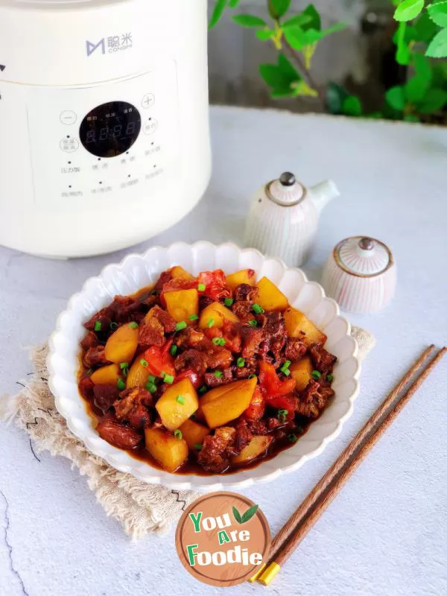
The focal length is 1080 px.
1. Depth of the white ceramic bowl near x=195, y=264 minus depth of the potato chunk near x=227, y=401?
around 11.9 centimetres
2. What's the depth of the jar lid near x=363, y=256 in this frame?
around 82.5 centimetres
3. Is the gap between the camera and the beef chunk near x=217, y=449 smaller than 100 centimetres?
yes
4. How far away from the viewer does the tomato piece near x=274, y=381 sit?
around 75.1 centimetres
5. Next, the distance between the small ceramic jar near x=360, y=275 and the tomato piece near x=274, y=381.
around 12.6 centimetres
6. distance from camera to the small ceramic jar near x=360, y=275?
around 82.5 centimetres
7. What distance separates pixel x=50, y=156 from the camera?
around 76.2 centimetres
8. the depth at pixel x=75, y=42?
around 70.6 centimetres
